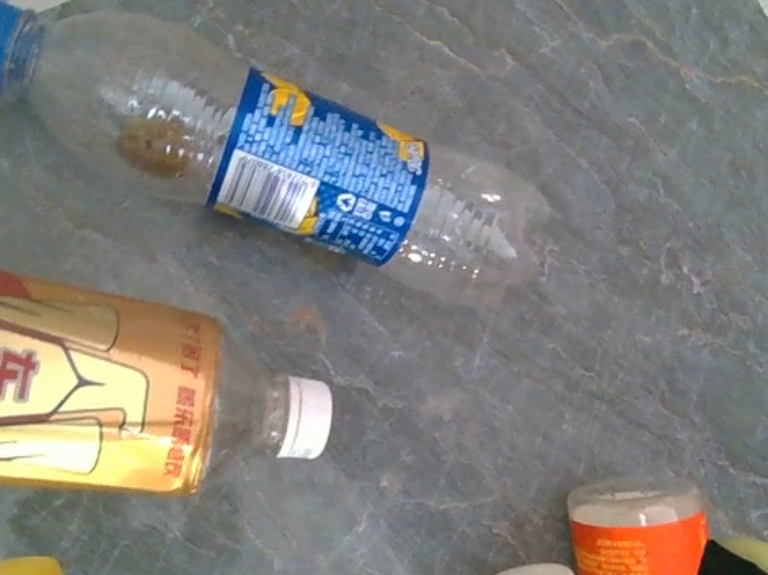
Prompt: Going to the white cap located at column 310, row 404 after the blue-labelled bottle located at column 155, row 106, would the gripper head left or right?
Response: right

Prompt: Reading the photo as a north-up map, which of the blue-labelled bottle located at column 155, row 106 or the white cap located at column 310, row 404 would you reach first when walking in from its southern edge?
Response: the white cap

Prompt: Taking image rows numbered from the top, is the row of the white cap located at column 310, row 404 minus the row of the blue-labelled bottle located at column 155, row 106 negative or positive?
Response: positive

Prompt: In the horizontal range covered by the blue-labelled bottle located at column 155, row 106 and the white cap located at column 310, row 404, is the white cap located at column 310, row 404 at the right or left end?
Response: right

